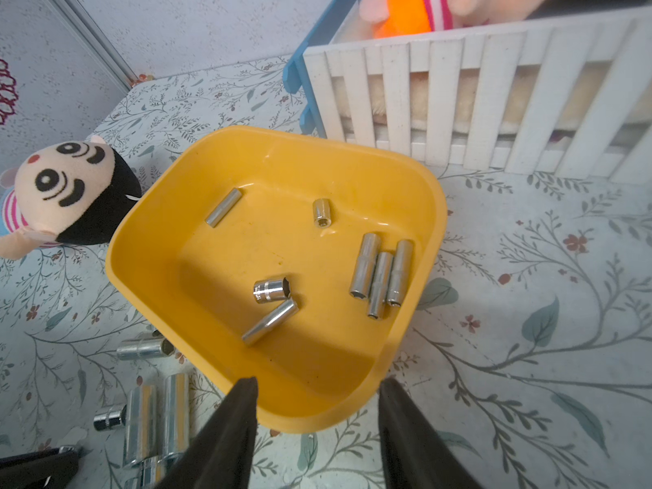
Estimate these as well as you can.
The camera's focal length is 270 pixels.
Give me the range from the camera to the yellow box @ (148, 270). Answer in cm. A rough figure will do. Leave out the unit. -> 24
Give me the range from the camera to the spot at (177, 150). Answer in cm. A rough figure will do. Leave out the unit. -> 40
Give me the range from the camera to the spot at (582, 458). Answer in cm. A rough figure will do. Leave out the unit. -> 14
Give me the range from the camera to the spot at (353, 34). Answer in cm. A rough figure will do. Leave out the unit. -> 23
